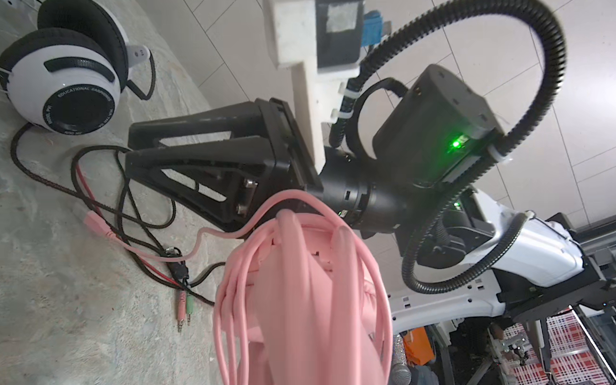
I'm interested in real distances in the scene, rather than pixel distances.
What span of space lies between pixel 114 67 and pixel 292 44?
31.4 cm

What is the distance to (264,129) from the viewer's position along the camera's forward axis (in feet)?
0.711

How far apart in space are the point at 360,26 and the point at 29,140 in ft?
1.210

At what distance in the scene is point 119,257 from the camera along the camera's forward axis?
14.56 inches

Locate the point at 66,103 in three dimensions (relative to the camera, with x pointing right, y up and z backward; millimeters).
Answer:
(-238, 79, -335)

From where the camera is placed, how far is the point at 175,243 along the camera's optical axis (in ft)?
1.456

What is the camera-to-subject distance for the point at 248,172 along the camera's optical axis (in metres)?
0.191

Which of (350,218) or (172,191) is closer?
(172,191)

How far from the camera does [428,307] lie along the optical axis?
446 millimetres

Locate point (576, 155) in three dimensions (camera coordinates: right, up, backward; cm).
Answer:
(54.2, 6.6, -64.9)

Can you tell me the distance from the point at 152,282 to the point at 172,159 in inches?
10.20

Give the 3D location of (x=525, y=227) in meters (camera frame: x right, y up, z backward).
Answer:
(0.225, -0.036, -0.323)

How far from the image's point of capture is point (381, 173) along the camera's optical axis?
0.239m

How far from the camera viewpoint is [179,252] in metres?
0.426

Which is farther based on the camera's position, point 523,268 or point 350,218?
point 523,268

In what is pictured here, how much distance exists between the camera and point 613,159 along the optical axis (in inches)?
25.12

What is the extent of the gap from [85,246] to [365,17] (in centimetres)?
34.5

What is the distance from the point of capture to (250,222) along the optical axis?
207 mm

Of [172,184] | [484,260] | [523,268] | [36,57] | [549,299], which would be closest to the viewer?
[172,184]

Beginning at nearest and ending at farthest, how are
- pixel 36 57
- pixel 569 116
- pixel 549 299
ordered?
pixel 36 57
pixel 549 299
pixel 569 116

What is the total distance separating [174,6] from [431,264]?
2.247 ft

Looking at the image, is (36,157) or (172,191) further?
(36,157)

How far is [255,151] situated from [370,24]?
0.088 m
